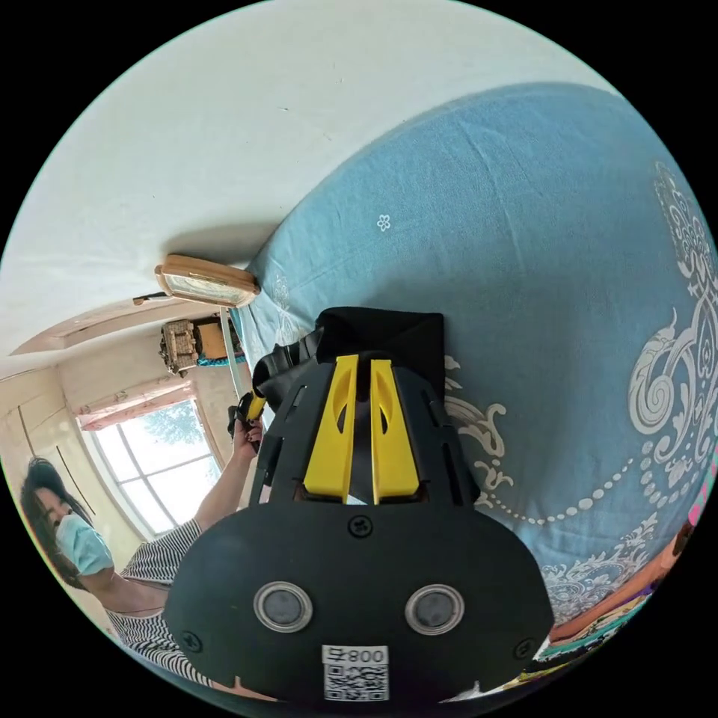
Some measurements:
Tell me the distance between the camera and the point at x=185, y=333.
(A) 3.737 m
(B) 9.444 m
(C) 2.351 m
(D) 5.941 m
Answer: C
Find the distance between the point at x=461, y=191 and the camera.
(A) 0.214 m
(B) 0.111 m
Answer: A
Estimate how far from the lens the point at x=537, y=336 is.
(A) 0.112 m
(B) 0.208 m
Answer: B
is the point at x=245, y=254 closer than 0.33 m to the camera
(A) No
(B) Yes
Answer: A
